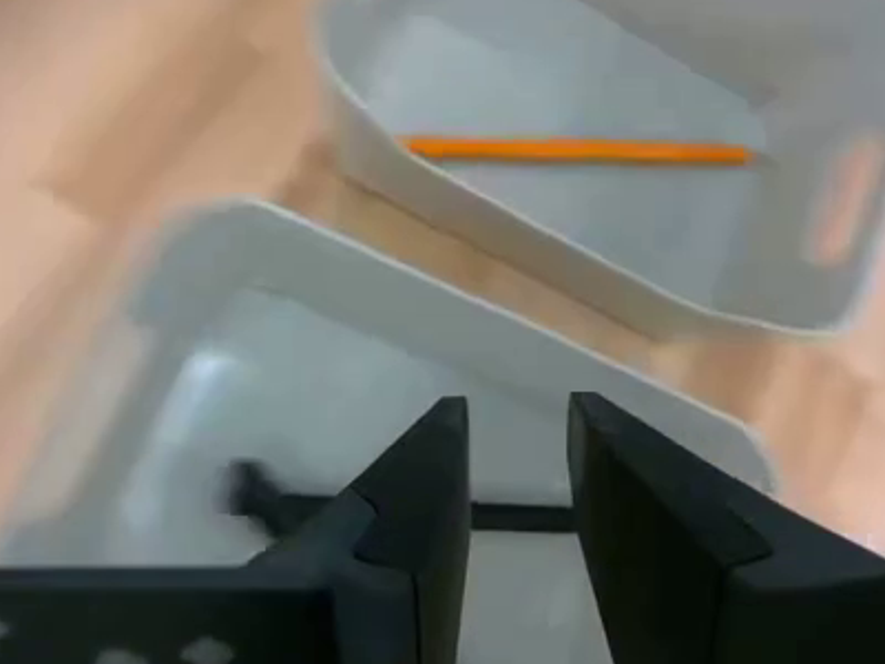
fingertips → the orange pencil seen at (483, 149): 8 in
